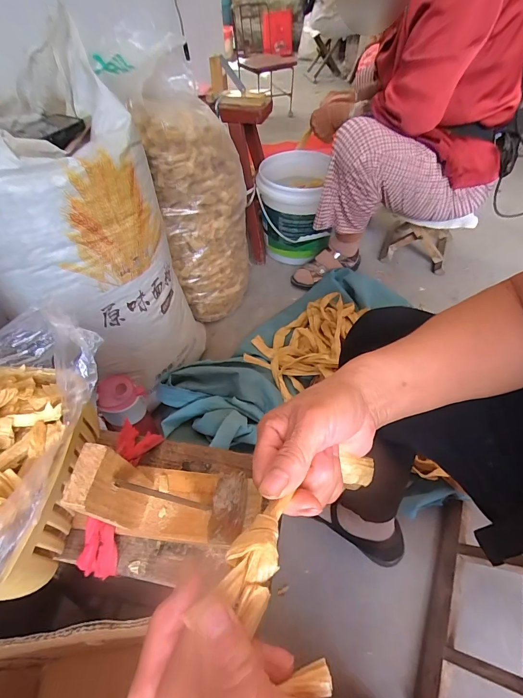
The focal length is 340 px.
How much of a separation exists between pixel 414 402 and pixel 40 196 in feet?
1.595

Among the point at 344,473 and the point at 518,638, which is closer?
the point at 344,473

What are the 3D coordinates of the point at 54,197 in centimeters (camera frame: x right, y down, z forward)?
(-26.3, -19.1, 43.2)

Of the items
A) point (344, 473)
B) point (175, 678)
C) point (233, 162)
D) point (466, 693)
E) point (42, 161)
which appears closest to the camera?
point (175, 678)

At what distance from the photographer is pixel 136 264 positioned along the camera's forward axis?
1.818 ft

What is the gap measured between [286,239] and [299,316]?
0.877ft

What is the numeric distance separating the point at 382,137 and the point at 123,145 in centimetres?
50.9

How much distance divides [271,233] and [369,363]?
2.941 feet

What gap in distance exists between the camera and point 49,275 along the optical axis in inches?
18.89

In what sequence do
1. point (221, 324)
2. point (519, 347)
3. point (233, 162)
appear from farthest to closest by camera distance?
point (221, 324), point (233, 162), point (519, 347)

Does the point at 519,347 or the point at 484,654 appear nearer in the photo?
the point at 519,347

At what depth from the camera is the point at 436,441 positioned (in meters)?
0.367

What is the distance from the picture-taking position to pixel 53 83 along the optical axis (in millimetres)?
517

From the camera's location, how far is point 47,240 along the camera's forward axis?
45.6 centimetres

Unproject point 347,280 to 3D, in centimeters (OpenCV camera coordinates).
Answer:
(24.6, -19.6, 97.4)

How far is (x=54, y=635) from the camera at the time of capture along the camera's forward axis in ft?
1.117

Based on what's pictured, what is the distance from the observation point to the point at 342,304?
2.945 ft

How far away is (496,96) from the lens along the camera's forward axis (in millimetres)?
722

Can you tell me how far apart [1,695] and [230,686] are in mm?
526

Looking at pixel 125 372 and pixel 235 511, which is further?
pixel 125 372

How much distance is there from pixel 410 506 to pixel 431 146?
0.756 metres

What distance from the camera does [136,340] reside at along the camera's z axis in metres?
0.617

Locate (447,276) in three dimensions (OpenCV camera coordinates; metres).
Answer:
(0.572, -0.223, 1.051)
